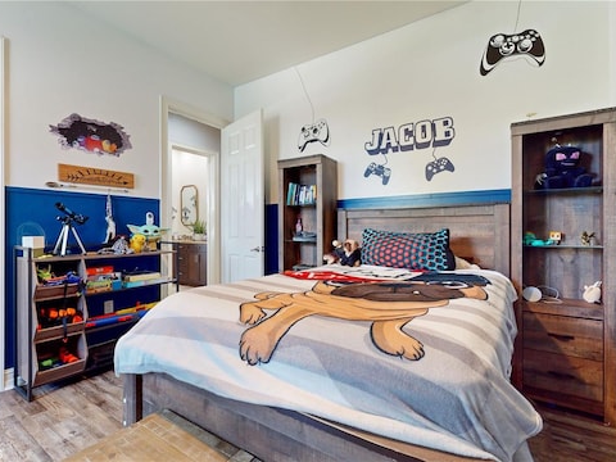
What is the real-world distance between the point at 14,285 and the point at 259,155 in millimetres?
2203

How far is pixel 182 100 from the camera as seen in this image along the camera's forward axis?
3.36 metres

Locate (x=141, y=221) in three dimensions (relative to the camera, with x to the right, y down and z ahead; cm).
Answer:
(-155, -9, 302)

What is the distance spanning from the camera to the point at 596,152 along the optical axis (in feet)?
6.82

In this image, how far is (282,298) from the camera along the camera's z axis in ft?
4.28

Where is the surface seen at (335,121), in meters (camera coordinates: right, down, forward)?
(0.27, -1.09, 3.20)

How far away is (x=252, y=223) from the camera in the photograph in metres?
3.41

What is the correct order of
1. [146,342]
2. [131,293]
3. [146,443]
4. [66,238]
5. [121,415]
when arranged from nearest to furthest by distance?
1. [146,443]
2. [146,342]
3. [121,415]
4. [66,238]
5. [131,293]

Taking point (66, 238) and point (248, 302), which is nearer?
point (248, 302)

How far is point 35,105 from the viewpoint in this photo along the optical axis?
7.84 ft

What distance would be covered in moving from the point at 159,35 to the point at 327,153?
1.85 metres

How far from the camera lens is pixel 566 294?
7.03ft

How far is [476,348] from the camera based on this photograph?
83 centimetres

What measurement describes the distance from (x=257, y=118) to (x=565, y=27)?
256 centimetres

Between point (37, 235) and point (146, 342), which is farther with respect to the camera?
point (37, 235)

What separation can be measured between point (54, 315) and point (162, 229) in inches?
40.6

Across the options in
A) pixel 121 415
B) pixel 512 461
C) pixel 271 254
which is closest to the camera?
pixel 512 461

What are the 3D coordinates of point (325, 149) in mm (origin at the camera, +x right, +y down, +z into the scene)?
(177, -828, 3270)

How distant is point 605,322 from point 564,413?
596 millimetres

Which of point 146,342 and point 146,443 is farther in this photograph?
point 146,342

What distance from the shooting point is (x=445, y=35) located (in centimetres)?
260

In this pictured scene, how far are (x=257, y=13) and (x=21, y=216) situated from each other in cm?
235

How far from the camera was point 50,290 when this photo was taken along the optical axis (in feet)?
7.21
